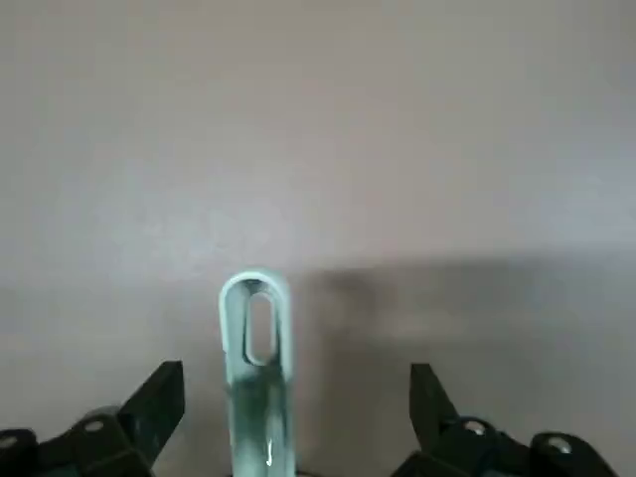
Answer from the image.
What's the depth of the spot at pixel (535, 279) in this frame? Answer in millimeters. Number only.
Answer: 251
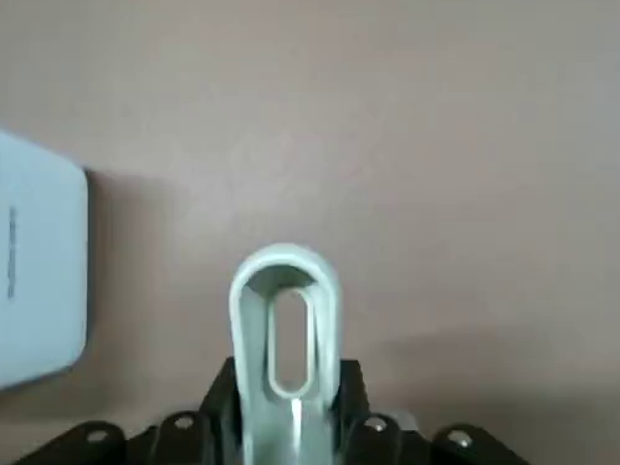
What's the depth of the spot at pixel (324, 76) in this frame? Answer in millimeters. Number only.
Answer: 327
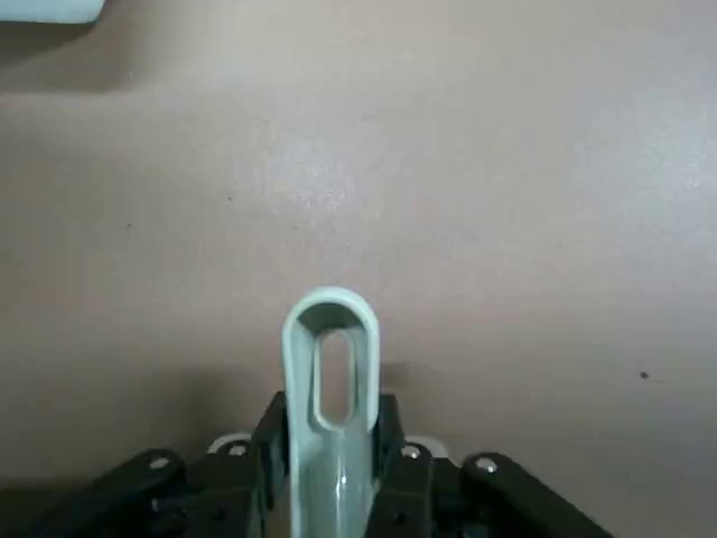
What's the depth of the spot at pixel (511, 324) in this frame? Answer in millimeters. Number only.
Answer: 222
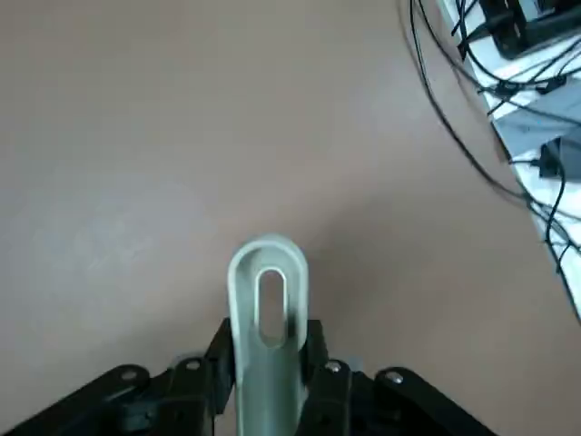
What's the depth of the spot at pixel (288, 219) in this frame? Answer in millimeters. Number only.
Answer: 461
